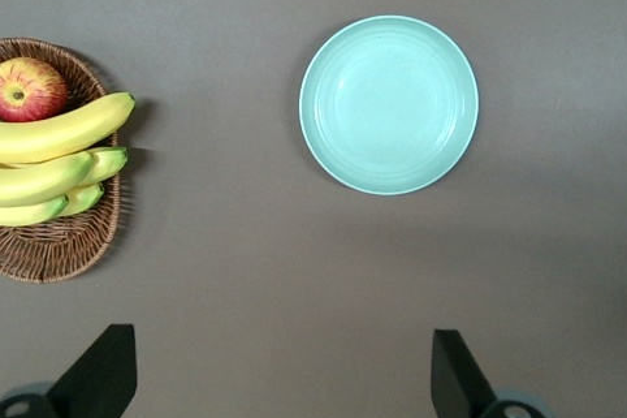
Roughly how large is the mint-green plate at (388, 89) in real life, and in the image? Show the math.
Actual span ≈ 19.9 cm
Edges: (299, 105), (478, 105)
Span in pixels = 478 − 299 = 179 px
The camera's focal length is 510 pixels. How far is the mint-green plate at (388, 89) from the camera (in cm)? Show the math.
Distance from the camera = focal length × actual span / span in pixels = 510 × 19.9 / 179 = 56.7 cm
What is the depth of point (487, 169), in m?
0.596
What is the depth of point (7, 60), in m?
0.557
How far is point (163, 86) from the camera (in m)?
0.584
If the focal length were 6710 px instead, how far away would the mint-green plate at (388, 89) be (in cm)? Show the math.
Distance from the camera = focal length × actual span / span in pixels = 6710 × 19.9 / 179 = 746.0 cm
